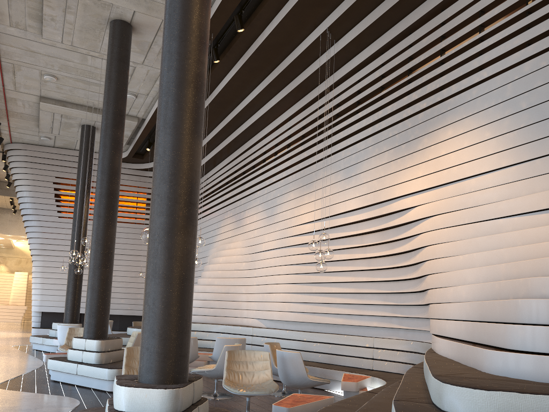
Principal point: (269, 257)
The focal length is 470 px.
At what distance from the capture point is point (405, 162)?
20.9 ft

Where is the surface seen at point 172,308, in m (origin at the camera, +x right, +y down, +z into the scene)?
(-0.71, 0.38, 3.48)

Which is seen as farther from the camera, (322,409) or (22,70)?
(22,70)

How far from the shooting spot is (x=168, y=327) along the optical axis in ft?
11.4

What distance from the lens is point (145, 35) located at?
27.4 ft

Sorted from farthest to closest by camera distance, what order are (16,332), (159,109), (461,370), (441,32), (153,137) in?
(16,332) > (153,137) > (441,32) > (159,109) > (461,370)

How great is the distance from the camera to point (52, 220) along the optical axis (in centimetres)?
1514

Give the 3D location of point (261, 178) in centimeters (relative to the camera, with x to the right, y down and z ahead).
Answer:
(-17, -176, 1056)

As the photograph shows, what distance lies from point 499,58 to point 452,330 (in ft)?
10.0

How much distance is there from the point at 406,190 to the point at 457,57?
66.8 inches

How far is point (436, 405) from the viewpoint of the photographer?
2.90m

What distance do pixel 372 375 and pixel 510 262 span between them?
3.17 metres

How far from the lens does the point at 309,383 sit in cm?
612

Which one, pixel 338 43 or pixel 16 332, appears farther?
pixel 16 332

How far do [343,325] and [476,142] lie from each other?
400cm

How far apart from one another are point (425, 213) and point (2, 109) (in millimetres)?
11405

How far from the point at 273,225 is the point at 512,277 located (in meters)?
6.05

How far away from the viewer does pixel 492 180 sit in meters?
5.11

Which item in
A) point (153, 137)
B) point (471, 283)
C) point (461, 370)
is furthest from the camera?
point (153, 137)

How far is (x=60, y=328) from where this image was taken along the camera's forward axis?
1023 centimetres

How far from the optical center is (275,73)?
880 cm

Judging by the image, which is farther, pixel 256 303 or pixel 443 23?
pixel 256 303

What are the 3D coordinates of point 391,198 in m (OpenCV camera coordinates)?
(1.70, -0.82, 6.54)
